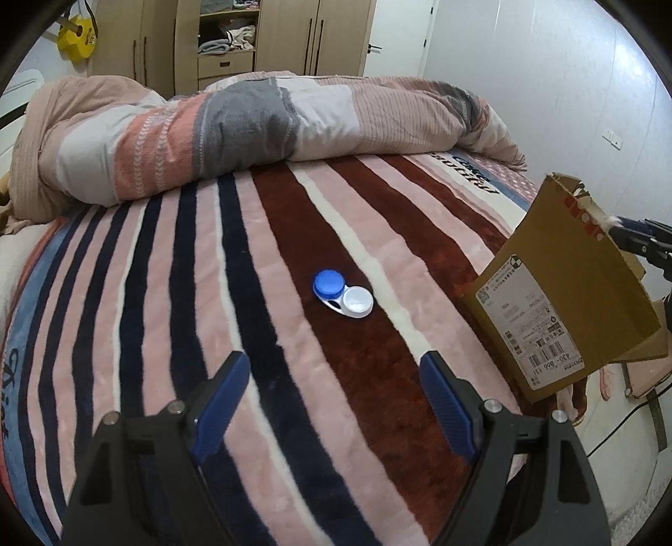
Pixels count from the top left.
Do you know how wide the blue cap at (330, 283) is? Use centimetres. 3.1cm
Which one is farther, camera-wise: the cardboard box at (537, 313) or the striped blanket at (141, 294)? The striped blanket
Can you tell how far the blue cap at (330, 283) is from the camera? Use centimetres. 25.0cm
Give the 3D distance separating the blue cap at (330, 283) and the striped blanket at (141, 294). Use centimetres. 21.9cm
